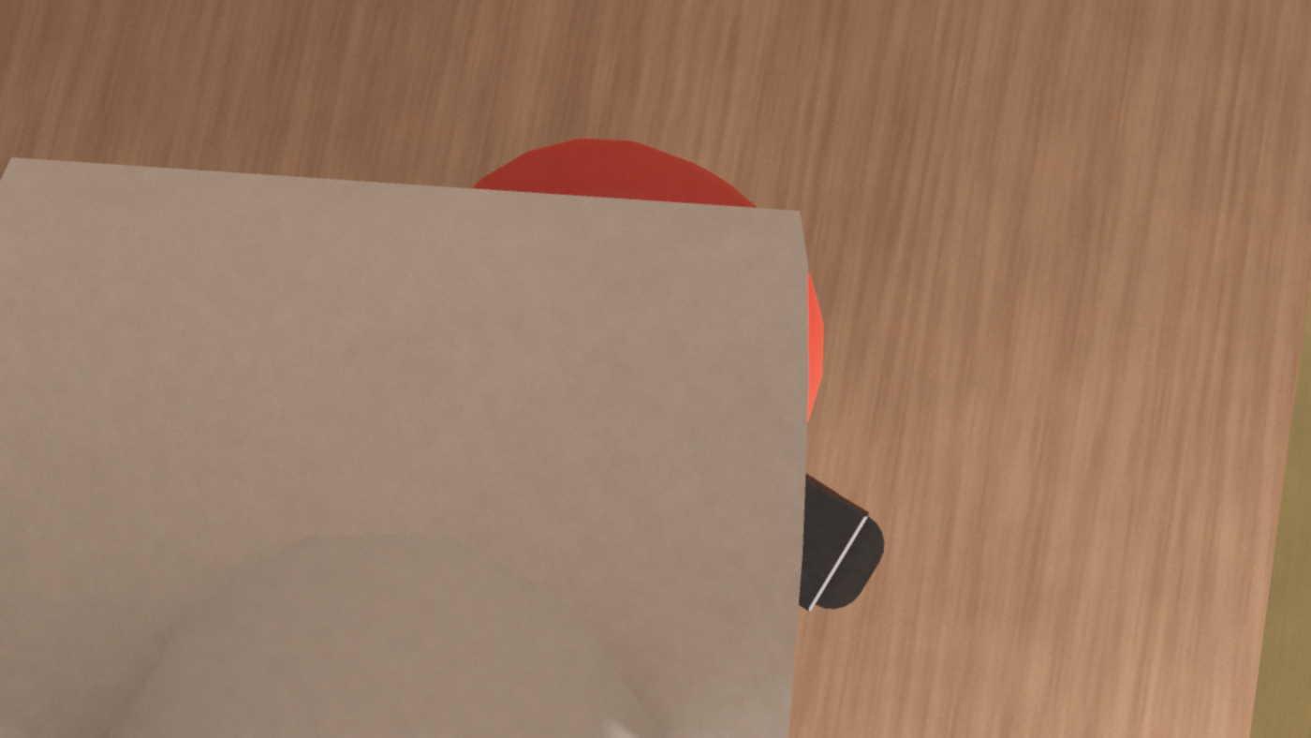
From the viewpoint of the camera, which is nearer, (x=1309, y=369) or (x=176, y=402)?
(x=176, y=402)

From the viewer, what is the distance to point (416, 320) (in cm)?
48.3

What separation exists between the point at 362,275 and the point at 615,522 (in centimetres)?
4.6

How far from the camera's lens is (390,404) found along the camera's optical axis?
1.564 feet

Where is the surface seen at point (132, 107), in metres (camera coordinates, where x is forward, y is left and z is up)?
(1.098, 0.148, 0.074)

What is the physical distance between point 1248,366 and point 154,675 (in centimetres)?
66.2

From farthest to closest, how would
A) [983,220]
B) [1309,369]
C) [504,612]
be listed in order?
[1309,369]
[983,220]
[504,612]

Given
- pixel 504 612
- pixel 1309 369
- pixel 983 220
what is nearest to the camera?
pixel 504 612

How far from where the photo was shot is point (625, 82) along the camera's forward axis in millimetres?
1109

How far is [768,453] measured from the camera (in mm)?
478

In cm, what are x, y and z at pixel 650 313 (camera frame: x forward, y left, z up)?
(48.7, 0.1, 0.7)

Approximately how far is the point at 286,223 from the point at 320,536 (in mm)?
46

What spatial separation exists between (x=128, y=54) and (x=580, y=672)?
66.4 cm

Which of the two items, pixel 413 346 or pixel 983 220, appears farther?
pixel 983 220

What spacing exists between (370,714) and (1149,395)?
66.0 centimetres

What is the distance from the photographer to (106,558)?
471mm

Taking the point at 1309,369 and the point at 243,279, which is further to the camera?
the point at 1309,369

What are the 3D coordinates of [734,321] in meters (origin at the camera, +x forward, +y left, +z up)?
(0.487, -0.010, 0.006)

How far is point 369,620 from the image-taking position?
462 millimetres

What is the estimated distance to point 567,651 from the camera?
468 millimetres

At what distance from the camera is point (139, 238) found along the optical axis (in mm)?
490

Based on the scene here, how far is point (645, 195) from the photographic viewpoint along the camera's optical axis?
73.6 cm

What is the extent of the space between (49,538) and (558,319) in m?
0.069
